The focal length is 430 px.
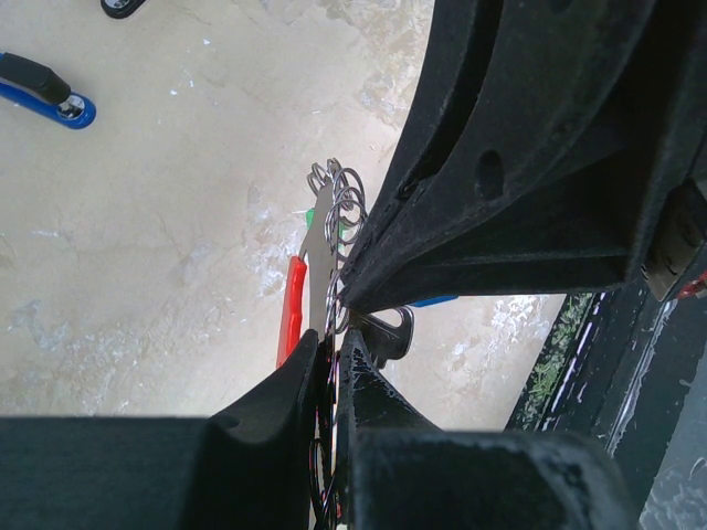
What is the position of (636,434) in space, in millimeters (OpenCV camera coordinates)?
(265, 158, 405)

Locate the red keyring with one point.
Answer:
(292,309)

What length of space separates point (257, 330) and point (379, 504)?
40.3cm

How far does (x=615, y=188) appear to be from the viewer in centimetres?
8.4

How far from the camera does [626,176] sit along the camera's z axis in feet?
0.249

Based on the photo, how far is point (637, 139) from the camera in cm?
6.5

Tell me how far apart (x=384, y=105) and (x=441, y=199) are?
0.420 meters

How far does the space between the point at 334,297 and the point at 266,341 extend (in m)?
0.285

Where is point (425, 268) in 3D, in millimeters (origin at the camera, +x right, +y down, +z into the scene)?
(18, 0, 118)

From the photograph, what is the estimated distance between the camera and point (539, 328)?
1.413 feet

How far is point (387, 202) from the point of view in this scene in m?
0.110

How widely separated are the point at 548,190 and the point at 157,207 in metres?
0.429

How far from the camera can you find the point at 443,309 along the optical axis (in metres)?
0.430

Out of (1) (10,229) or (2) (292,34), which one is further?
(2) (292,34)

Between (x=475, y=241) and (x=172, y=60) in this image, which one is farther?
(x=172, y=60)

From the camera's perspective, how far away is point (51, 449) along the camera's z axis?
0.105 ft

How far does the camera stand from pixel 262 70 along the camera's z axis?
476 millimetres

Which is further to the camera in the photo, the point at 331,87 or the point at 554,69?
the point at 331,87
